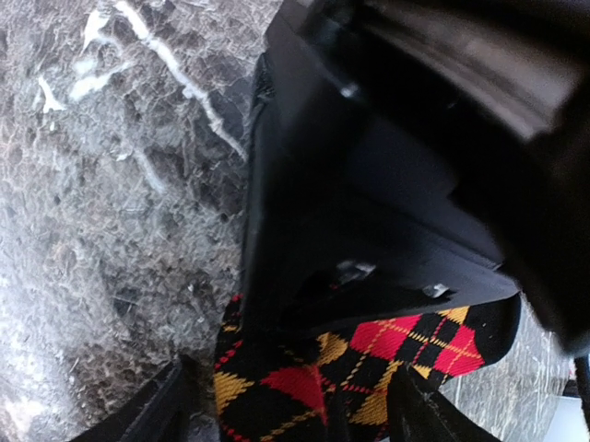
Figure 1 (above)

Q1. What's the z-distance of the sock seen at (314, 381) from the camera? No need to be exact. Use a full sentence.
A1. The estimated depth of the sock seen at (314, 381) from the camera is 86 mm.

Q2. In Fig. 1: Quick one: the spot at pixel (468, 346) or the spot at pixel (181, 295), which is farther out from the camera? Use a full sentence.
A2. Of the spot at pixel (181, 295) and the spot at pixel (468, 346), the more distant from the viewpoint is the spot at pixel (468, 346).

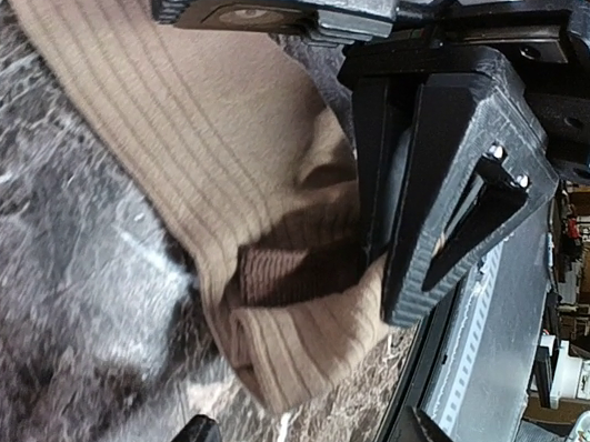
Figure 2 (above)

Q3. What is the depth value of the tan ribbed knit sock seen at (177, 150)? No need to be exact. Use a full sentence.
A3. The tan ribbed knit sock seen at (177, 150) appears at a camera distance of 114 mm.

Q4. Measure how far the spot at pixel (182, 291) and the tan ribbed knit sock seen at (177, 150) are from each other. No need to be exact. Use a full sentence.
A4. The 3D distance between the spot at pixel (182, 291) and the tan ribbed knit sock seen at (177, 150) comes to 44 mm.

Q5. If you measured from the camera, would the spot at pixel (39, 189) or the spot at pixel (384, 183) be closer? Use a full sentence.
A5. Looking at the spot at pixel (39, 189) and the spot at pixel (384, 183), the camera sits closer to the spot at pixel (39, 189).

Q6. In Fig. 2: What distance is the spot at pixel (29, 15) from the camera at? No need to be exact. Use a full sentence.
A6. The picture puts the spot at pixel (29, 15) at a depth of 78 mm.

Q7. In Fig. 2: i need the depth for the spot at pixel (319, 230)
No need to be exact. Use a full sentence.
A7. The depth of the spot at pixel (319, 230) is 139 mm.

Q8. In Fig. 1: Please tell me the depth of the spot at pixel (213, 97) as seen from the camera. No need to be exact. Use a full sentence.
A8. Seen from the camera, the spot at pixel (213, 97) lies at a depth of 114 mm.

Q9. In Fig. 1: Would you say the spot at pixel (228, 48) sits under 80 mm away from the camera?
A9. No

